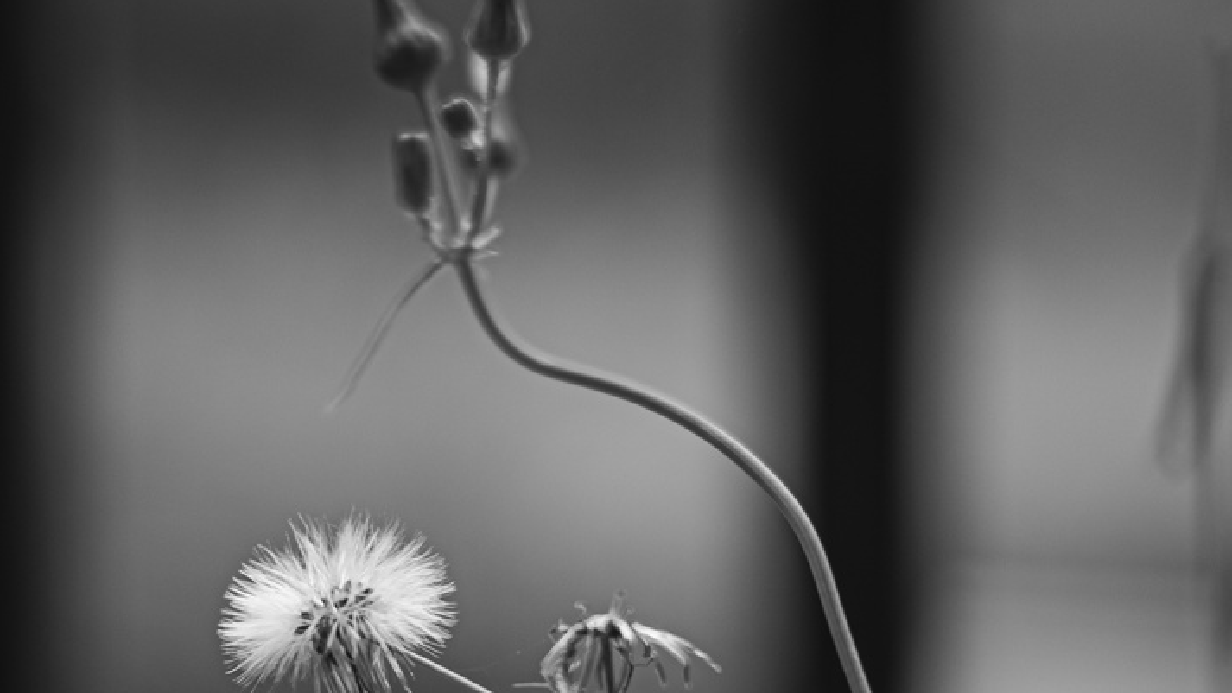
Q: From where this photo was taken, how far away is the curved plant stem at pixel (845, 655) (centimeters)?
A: 22.3 centimeters
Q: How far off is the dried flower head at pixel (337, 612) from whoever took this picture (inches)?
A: 9.1 inches
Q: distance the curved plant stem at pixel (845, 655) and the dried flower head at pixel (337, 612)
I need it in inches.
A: 1.7 inches
